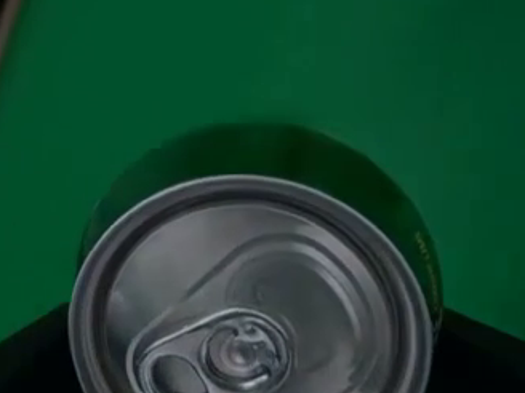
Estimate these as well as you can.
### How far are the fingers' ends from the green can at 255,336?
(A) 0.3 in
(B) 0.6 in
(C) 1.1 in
C

